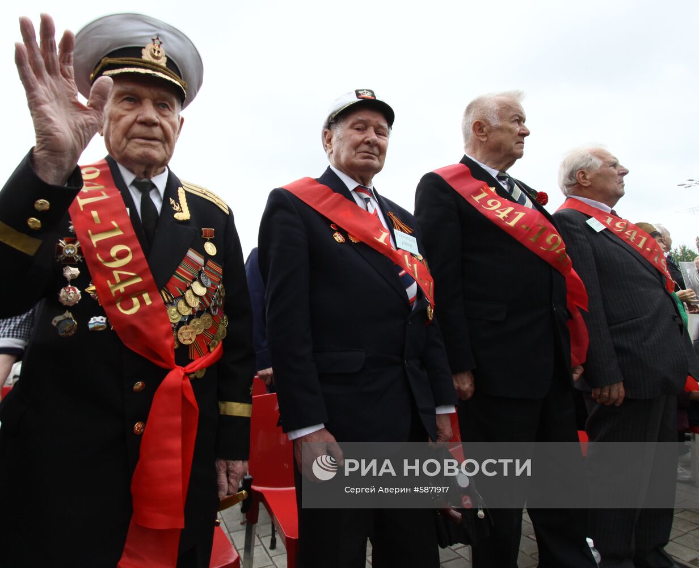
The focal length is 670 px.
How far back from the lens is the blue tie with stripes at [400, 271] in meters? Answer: Depth: 1.79 meters.
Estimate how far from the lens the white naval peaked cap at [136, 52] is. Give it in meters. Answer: Its depth is about 1.53 meters.
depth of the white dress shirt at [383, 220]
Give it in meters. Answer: 1.91 meters or so.
